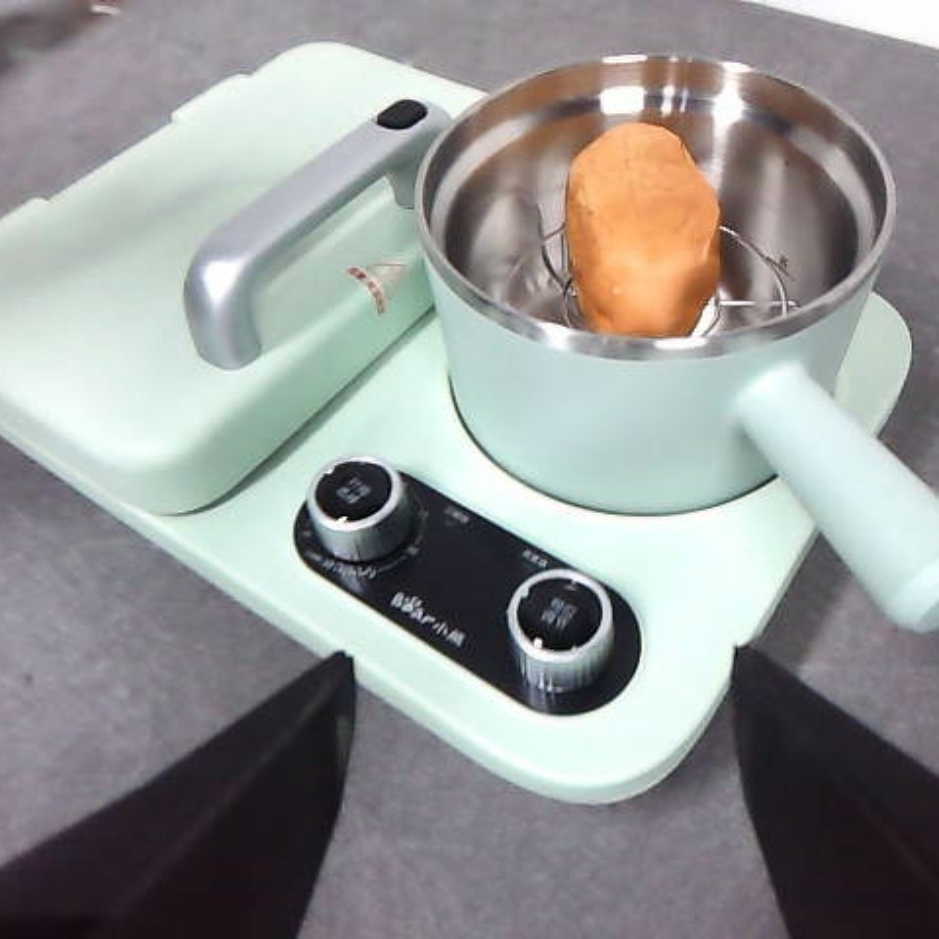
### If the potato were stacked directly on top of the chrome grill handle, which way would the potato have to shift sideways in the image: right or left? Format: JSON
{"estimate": "left"}

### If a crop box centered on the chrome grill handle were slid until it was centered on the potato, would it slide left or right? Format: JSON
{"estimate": "right"}

